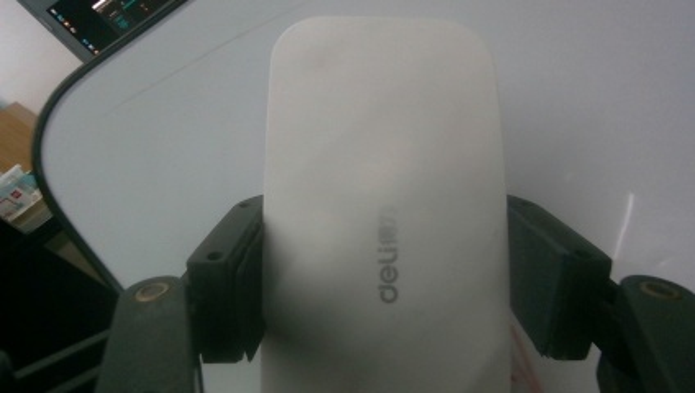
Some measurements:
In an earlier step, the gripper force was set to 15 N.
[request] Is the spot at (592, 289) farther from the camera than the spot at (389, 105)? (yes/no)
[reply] No.
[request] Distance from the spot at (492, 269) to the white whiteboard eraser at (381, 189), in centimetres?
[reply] 3.4 cm.
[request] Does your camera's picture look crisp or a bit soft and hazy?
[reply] A bit soft and hazy
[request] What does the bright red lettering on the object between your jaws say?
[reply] The lettering is grey, and it reads "deli"
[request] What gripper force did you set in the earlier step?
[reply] The gripper force was set to 15 N.
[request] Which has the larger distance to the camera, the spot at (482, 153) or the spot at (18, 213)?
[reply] The spot at (18, 213).
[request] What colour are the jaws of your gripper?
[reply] Black or dark grey
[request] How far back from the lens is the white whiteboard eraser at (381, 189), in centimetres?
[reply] 8.9 cm.
